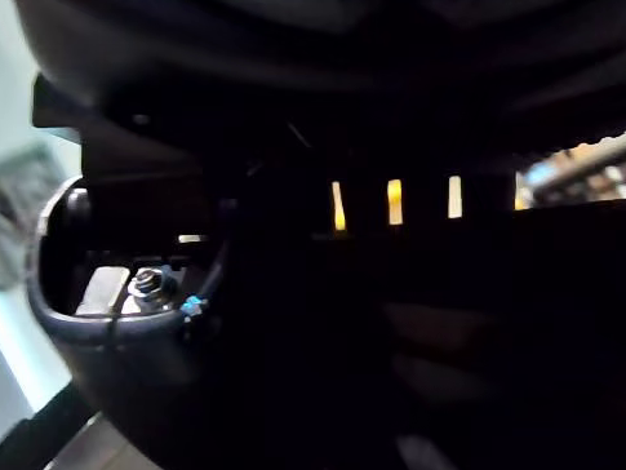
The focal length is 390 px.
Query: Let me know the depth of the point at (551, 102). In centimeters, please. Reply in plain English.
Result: The distance from the camera to the point at (551, 102) is 5.6 centimetres.
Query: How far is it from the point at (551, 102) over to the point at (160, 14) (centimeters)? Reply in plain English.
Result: The distance of the point at (551, 102) from the point at (160, 14) is about 5.5 centimetres.
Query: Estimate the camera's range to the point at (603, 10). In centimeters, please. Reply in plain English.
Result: Measured from the camera, the point at (603, 10) is 4.4 centimetres away.
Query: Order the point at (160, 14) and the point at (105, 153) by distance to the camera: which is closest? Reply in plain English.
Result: Of the point at (160, 14) and the point at (105, 153), the one in front from the camera's view is the point at (160, 14).
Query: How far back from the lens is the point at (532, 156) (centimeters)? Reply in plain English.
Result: The range from the camera to the point at (532, 156) is 6.7 centimetres.
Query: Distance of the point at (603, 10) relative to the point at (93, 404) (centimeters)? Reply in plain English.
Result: As the crow flies, the point at (93, 404) to the point at (603, 10) is 9.2 centimetres.
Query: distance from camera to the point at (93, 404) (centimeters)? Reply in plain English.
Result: The range from the camera to the point at (93, 404) is 6.6 centimetres.
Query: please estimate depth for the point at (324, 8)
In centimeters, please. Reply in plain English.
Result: Measured from the camera, the point at (324, 8) is 4.6 centimetres away.
